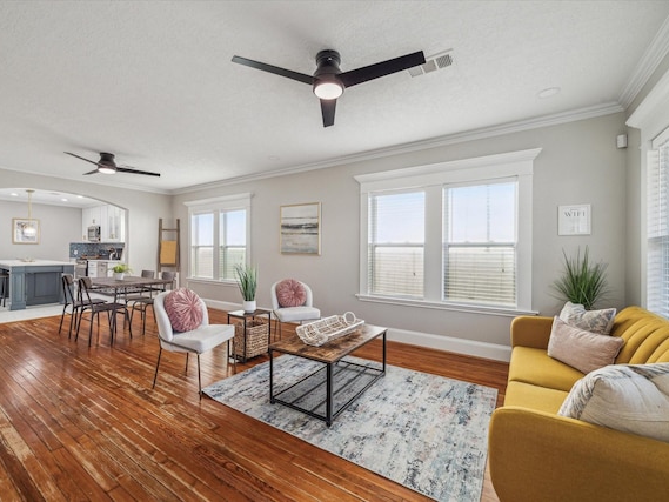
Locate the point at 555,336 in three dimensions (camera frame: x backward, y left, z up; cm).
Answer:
(-240, -167, -65)

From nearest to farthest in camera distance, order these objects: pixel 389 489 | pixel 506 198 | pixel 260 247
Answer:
pixel 389 489
pixel 506 198
pixel 260 247

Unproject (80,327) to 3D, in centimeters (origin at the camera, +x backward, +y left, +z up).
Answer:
(-481, 400, -120)

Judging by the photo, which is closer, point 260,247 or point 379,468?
point 379,468

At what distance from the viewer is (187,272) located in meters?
6.89

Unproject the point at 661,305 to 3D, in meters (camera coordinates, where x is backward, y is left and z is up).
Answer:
(-2.50, -2.54, -0.42)

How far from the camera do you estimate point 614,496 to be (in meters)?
1.14

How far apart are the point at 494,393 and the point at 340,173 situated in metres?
3.37

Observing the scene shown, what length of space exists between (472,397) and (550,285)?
5.12 ft

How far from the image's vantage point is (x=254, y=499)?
1604mm

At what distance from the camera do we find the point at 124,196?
21.0 feet

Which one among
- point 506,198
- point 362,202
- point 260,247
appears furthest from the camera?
point 260,247

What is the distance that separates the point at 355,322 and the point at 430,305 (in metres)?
1.34

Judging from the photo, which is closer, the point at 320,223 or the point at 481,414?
the point at 481,414

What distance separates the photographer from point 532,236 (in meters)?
3.41

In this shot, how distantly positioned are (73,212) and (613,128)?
12.3 metres

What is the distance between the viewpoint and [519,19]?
6.25ft

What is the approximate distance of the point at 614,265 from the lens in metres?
3.07

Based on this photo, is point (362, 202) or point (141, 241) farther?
point (141, 241)

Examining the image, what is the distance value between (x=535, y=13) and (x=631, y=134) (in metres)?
1.87

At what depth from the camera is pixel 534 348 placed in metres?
2.71

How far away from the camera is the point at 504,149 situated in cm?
354

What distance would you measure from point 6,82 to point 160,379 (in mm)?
2841
